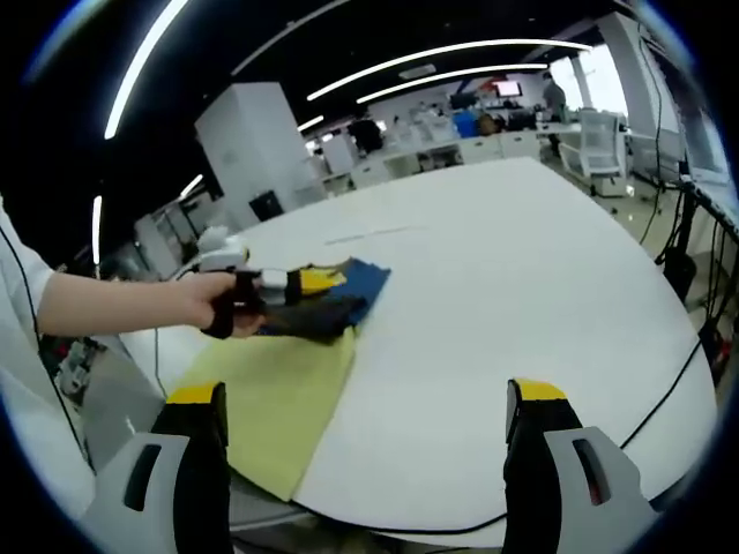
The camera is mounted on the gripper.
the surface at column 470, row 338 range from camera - 0.26 m.
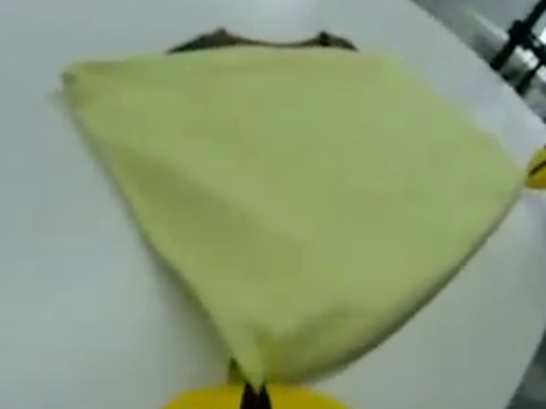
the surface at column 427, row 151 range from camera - 0.27 m.
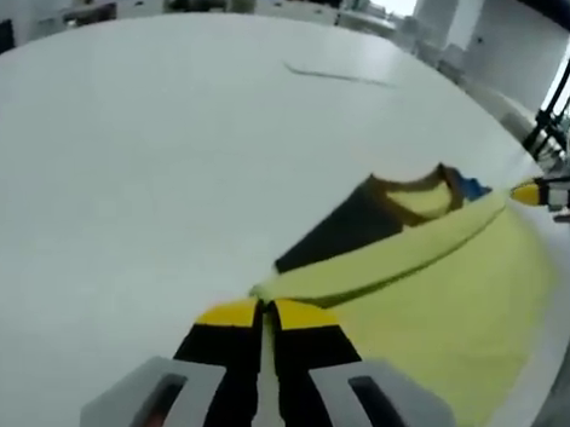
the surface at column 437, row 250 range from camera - 0.18 m.
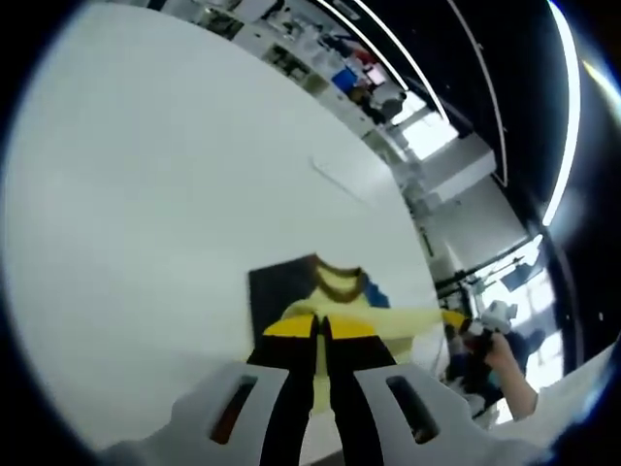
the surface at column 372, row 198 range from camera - 0.69 m.
